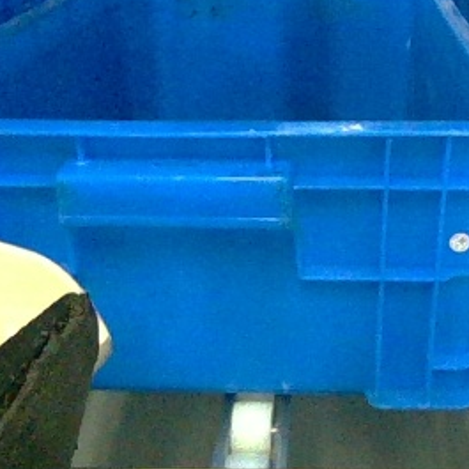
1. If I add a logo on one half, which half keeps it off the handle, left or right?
right
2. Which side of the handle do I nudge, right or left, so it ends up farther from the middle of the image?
right
